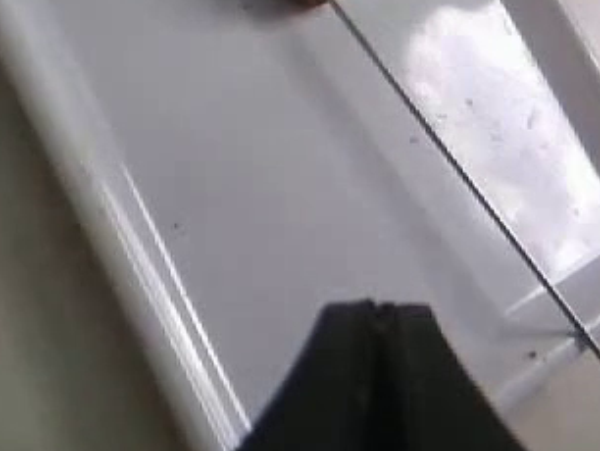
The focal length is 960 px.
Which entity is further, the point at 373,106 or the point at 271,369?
the point at 373,106

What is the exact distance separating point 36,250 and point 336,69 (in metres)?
0.103

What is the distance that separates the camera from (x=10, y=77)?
8.77 inches

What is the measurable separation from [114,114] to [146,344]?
2.24 inches

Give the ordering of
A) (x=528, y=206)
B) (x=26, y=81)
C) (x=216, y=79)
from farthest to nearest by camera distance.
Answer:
(x=528, y=206) → (x=216, y=79) → (x=26, y=81)

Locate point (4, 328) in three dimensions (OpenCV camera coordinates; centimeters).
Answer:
(-6.1, 2.1, 21.0)

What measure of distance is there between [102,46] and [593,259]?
167mm

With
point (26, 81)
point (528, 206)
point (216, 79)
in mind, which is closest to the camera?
point (26, 81)

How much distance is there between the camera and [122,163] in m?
0.234

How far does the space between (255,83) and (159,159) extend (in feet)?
0.126

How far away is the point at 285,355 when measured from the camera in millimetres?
241

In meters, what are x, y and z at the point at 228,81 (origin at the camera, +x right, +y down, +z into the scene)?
(-0.019, -0.038, 0.257)

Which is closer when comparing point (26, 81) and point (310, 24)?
point (26, 81)

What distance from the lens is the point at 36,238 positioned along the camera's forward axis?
0.219 m

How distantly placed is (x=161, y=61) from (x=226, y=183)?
0.036 m

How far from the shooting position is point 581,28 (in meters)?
0.346

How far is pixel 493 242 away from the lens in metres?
0.288

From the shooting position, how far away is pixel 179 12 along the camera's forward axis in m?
0.256

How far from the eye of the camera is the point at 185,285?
233 millimetres

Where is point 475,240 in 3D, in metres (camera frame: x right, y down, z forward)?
(0.052, 0.004, 0.285)

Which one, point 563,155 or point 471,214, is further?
point 563,155

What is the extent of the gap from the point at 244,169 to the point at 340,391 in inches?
6.32

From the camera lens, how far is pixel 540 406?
27.7 cm
